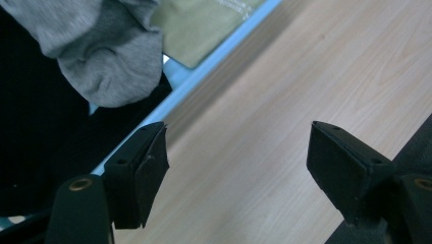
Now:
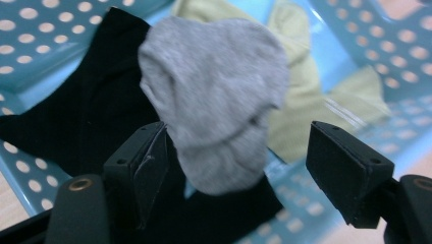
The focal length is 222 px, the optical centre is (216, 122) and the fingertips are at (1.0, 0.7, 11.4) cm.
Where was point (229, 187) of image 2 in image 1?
[127, 94]
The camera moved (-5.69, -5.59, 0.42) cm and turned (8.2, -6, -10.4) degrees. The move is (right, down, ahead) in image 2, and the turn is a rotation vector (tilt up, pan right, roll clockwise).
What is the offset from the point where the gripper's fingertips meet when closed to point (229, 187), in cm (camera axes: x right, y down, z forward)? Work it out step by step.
Same point in image 1: (127, 94)
Lens distortion: small
With the camera's turn undone = (127, 94) rotated by (-8.2, 6, 10.4) degrees = (157, 113)
Disparity in y = 113 - 187 = -74 px
Pixels from centre = 113 - 122 = -9 px
Depth = (focal length * move down - pixels from centre * move ahead) / disparity = (222 * (-5.59) - (-9) * 0.42) / (-74) = (-1240.98 - (-3.78)) / (-74) = -1237.2 / (-74) = 16.7 cm
Right of the camera = (x - centre x) * depth / focal length = (229 - 216) * 16.7 / 222 = 1.0 cm
Down from the camera = (y - centre y) * depth / focal length = (187 - 122) * 16.7 / 222 = 4.9 cm
From the fingertips = (right, down, depth) - fingertips = (1.0, 4.9, 16.7) - (1.0, 0.7, 11.4) = (0.0, 4.2, 5.3) cm
Would closing now pinch that exact spot? no
